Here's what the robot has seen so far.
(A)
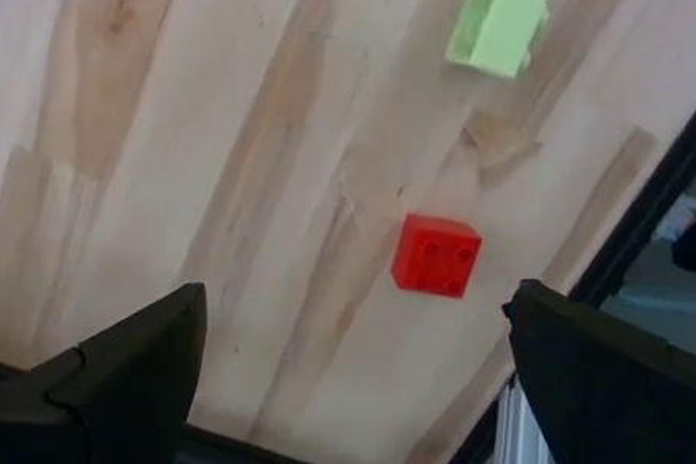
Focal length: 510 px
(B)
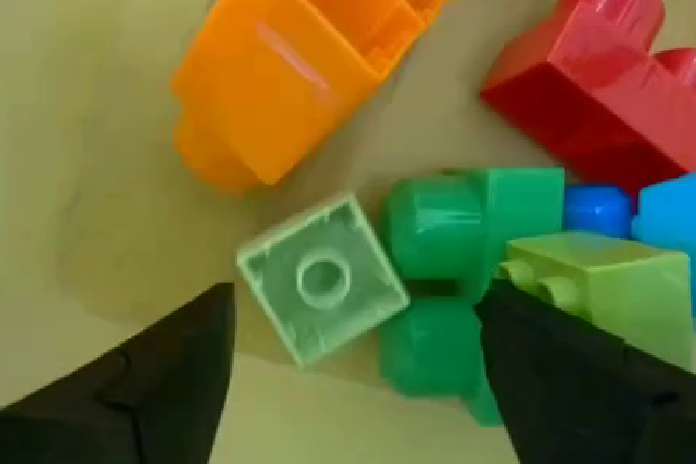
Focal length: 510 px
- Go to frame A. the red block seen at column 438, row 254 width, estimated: 3.6 centimetres.
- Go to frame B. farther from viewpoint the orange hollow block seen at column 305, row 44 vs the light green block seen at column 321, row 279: The light green block.
